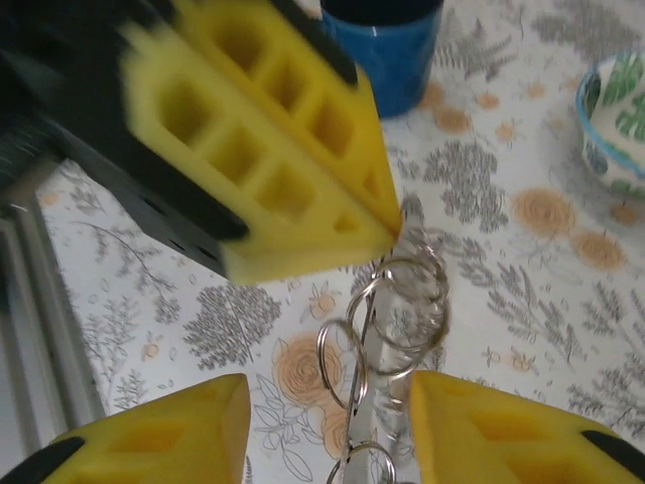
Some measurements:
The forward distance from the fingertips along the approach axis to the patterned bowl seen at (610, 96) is 22.9cm.
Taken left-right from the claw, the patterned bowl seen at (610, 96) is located 20.7cm right.
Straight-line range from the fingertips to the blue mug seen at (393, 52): 24.8cm.
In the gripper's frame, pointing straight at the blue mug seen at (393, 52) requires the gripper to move up.
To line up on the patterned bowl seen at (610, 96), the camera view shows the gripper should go up.
